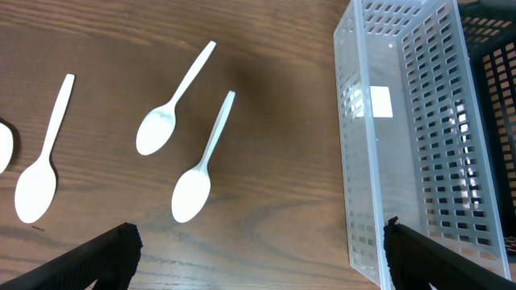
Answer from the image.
Wrist camera view: which way, up or down, to aim the gripper at the black basket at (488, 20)?
[A] down
[B] up
[B]
Distance the end effector must still advance to draw even with the black basket?
[A] 313mm
[B] 181mm
[A]
What lateral offset separates the black basket from the gripper's fingertips?
[A] right 302mm
[B] left 302mm
[A]
